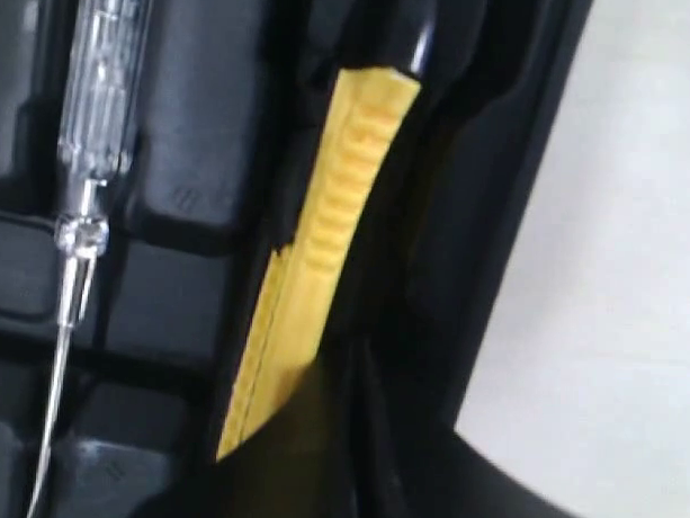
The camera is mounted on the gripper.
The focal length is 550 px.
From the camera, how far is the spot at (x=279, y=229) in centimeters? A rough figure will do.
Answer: 10
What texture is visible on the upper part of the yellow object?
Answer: Raised ridges
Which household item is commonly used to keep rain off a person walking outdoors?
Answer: An umbrella
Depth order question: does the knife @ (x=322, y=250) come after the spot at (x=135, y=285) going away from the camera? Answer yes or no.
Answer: no
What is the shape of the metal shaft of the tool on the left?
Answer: Long and thin
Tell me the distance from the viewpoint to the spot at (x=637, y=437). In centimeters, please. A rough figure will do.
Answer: 15
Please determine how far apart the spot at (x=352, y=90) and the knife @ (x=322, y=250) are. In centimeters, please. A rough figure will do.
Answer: 3
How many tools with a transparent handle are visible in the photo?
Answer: There is one tool with a transparent handle.
